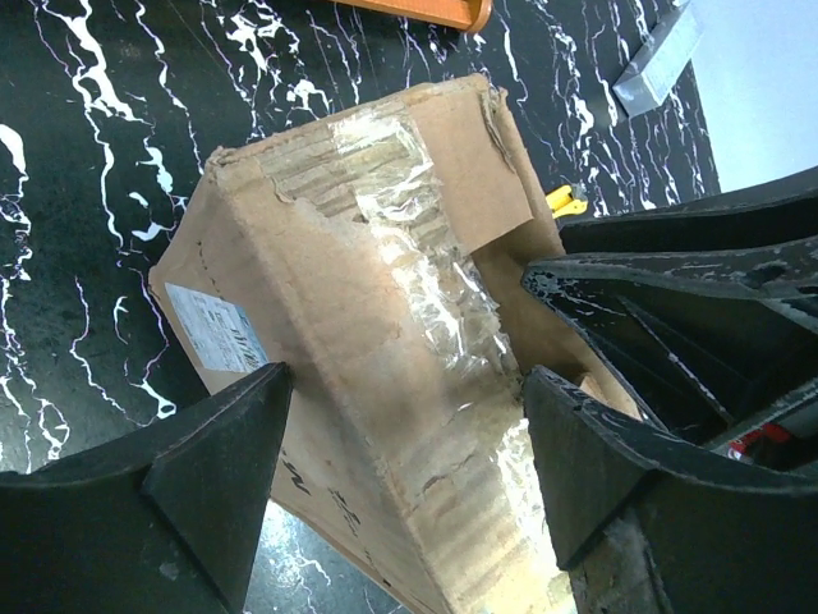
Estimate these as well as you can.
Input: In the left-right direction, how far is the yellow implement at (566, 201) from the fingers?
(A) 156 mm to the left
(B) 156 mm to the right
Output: B
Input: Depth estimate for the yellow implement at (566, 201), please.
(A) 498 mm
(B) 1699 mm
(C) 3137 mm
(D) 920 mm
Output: A
